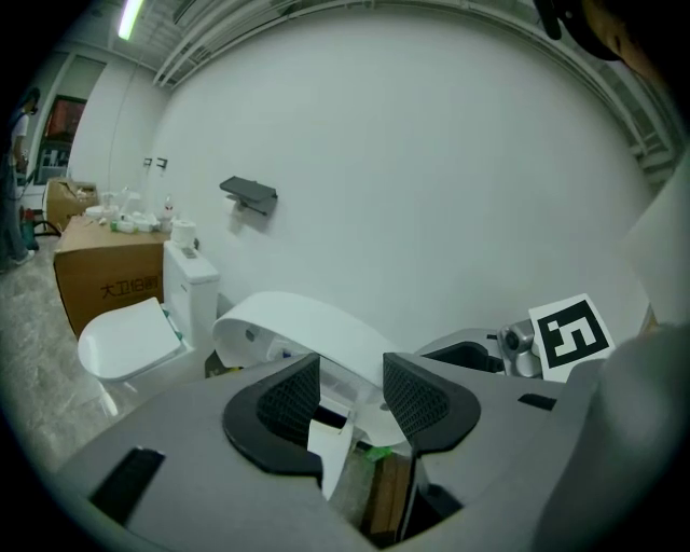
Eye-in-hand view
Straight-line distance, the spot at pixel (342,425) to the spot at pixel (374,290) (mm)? approximately 449 mm
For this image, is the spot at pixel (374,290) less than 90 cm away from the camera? yes
